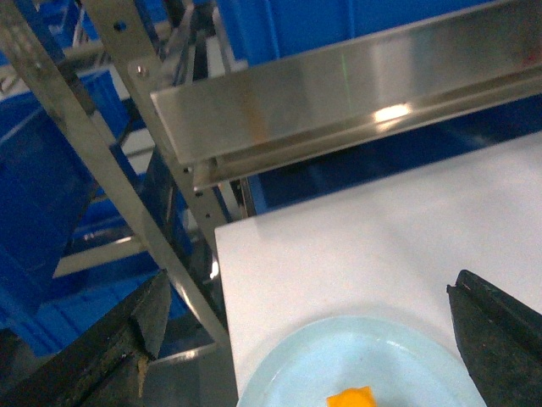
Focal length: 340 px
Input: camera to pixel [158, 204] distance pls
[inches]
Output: Somewhere near 21.4 inches.
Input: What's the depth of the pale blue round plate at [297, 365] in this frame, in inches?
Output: I'd estimate 10.9 inches.
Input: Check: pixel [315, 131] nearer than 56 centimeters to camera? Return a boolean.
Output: true
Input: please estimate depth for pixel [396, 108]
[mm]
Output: Approximately 351 millimeters.
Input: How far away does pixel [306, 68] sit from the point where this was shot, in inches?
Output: 11.4 inches.
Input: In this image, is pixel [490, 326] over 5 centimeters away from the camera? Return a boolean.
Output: true
